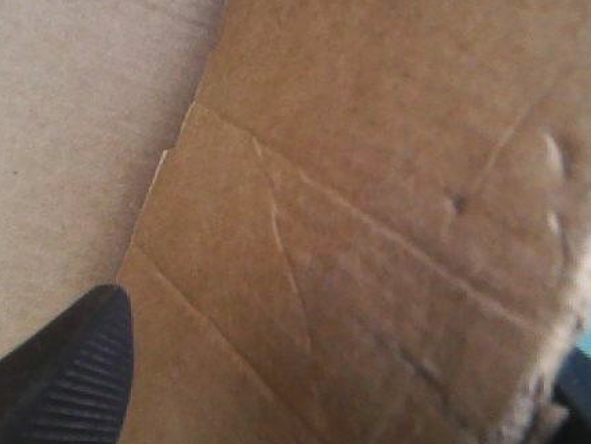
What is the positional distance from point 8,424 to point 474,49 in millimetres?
76

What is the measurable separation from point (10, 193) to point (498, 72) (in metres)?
0.137

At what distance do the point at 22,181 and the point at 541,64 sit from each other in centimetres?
14.0

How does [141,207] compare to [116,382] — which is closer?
[116,382]

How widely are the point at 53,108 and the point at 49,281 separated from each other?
0.048 meters

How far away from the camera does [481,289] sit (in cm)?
8.8

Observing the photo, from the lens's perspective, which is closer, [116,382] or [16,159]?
[116,382]

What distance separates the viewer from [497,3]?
92 millimetres

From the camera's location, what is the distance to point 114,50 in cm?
16.9

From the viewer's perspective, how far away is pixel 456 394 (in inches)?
3.45

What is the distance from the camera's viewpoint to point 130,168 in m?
0.179

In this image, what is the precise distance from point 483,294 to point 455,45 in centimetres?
3.6

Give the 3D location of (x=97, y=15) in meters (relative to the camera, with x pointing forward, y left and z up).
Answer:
(0.167, 0.050, 0.053)

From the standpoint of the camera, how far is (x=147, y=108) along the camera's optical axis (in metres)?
0.174

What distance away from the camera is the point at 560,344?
0.080 meters

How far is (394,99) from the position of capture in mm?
103

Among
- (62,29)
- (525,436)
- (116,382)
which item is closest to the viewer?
(525,436)

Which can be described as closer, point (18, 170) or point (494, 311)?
point (494, 311)

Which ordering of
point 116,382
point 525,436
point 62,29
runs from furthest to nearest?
point 62,29
point 116,382
point 525,436

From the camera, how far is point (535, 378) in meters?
0.081

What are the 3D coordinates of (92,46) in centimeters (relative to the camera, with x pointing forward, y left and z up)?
(16.9, 5.2, 4.5)

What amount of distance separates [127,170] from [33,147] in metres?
0.025

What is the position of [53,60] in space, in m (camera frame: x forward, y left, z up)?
(0.169, 0.062, 0.042)
